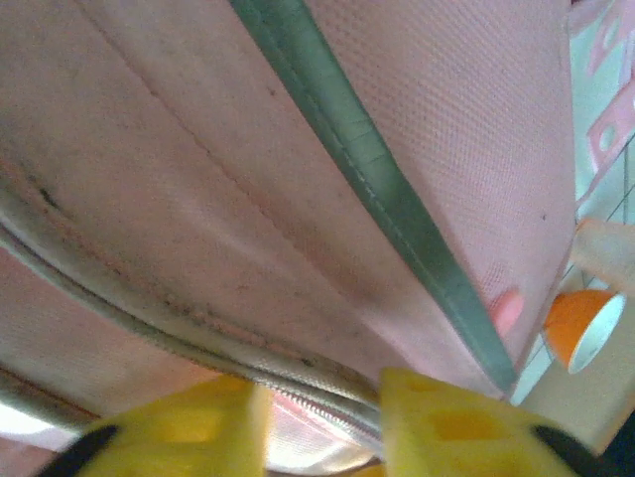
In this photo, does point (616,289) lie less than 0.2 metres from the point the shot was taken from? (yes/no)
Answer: no
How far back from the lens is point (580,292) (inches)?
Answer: 19.6 inches
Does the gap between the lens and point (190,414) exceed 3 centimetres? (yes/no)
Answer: yes
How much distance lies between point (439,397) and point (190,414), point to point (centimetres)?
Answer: 4.6 centimetres
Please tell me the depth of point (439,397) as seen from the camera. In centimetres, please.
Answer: 7.4 centimetres
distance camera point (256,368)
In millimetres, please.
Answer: 84 millimetres
